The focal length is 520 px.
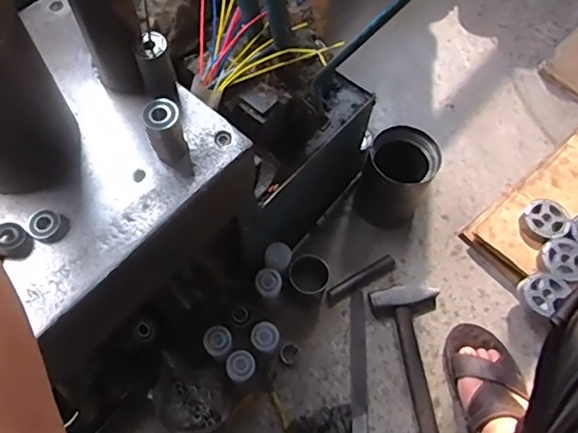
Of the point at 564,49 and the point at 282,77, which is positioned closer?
the point at 282,77

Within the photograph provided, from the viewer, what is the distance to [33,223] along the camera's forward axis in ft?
1.703

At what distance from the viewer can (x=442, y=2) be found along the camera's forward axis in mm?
1274

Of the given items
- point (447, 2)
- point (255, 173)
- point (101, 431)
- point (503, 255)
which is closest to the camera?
point (255, 173)

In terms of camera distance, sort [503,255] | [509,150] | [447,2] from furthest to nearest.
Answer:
1. [447,2]
2. [509,150]
3. [503,255]

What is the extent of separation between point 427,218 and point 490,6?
627 millimetres

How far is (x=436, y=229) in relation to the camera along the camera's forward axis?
3.379 feet

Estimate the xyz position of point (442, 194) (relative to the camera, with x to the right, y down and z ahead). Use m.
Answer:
(0.300, -0.045, 1.060)

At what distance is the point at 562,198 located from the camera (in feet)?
3.327

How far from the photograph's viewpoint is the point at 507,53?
1248mm

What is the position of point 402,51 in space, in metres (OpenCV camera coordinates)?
(0.256, -0.378, 1.206)

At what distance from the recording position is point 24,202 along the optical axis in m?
0.540

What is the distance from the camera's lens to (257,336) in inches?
32.02

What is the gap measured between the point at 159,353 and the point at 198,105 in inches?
16.16

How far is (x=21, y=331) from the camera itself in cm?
25.0

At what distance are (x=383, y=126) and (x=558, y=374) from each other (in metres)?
0.675

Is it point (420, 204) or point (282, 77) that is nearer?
point (282, 77)

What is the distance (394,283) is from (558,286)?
0.263 meters

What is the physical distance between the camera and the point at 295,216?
98.4 cm

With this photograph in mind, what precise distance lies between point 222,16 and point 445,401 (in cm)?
70.3

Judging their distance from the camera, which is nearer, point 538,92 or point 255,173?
point 255,173

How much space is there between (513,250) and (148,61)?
73.2cm

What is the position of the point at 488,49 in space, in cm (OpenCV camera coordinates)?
(46.2, -39.1, 125.2)
